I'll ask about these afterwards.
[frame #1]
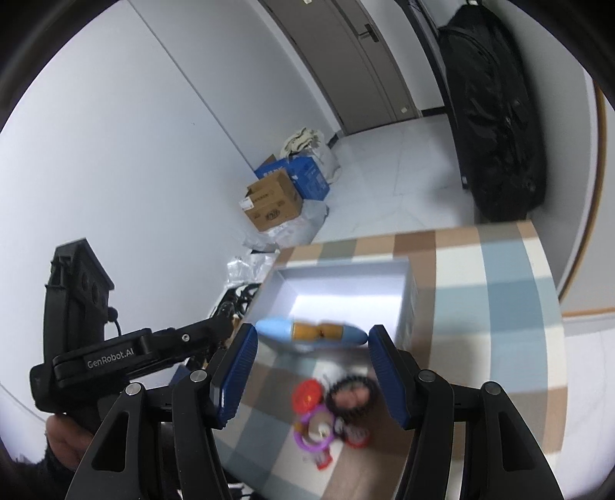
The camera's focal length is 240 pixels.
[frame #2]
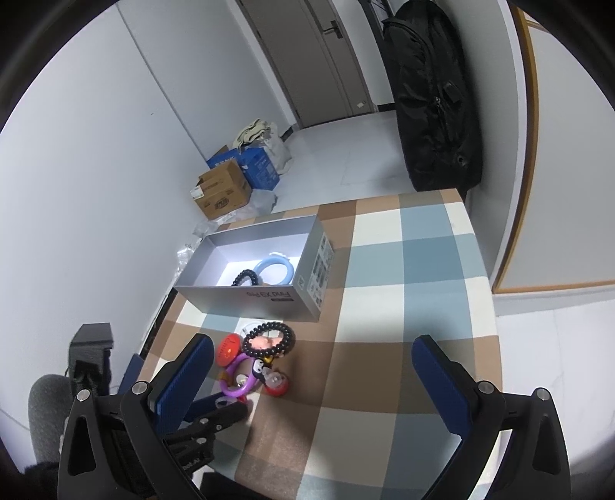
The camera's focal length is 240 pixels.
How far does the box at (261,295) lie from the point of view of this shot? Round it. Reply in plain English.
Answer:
The box at (261,295) is at a depth of 22cm.
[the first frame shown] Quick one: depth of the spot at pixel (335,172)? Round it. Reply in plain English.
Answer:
The depth of the spot at pixel (335,172) is 164cm.
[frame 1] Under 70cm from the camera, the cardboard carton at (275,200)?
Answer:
No
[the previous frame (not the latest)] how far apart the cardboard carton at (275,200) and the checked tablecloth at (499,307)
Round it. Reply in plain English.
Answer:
The direct distance between the cardboard carton at (275,200) and the checked tablecloth at (499,307) works out to 110cm.
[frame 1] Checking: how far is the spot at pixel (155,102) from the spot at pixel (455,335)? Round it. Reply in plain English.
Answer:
The segment joining the spot at pixel (155,102) and the spot at pixel (455,335) has a length of 141cm.
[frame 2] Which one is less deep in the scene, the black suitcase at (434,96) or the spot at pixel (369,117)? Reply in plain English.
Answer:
In the depth comparison of the black suitcase at (434,96) and the spot at pixel (369,117), the closer one is the black suitcase at (434,96).
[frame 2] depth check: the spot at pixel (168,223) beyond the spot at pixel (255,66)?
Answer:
No
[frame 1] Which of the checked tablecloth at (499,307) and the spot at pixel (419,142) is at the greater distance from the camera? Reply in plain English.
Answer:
From the camera's viewpoint, the farther of the checked tablecloth at (499,307) and the spot at pixel (419,142) is the spot at pixel (419,142).
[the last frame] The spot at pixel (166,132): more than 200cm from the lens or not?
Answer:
No
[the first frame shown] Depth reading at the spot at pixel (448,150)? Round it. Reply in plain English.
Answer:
The camera's distance to the spot at pixel (448,150) comes out to 120cm.
